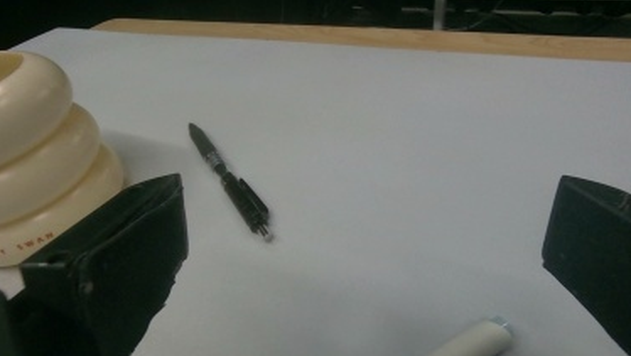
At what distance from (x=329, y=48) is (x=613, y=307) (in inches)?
14.48

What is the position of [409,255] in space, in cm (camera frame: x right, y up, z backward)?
(4.9, -4.1, -19.3)

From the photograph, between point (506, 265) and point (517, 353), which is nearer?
point (517, 353)

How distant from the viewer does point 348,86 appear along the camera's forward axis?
1.081 ft

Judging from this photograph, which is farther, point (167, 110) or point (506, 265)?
point (167, 110)

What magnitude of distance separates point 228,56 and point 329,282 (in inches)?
12.46

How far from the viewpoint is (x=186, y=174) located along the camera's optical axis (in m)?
0.270

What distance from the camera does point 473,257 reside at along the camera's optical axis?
0.186m

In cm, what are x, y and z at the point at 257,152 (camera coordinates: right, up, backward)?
(-4.3, 1.9, -27.7)

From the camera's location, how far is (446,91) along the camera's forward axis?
301 millimetres

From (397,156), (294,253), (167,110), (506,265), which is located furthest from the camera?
(167,110)

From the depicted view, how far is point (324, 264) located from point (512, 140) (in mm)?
156

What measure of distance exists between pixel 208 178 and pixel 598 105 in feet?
0.948

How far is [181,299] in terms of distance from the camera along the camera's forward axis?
194 millimetres

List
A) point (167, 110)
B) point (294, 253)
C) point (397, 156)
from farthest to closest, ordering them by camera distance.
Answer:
point (167, 110)
point (397, 156)
point (294, 253)

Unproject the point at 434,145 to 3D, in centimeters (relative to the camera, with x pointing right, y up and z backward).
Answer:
(8.3, 2.2, -25.4)

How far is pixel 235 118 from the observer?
316mm

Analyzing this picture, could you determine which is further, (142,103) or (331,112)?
(142,103)

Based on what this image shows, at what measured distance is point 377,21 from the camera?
1863 millimetres

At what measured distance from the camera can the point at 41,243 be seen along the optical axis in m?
0.211

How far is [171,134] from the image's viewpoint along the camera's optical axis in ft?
1.024

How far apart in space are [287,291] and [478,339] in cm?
9.0

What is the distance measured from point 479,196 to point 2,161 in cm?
25.7
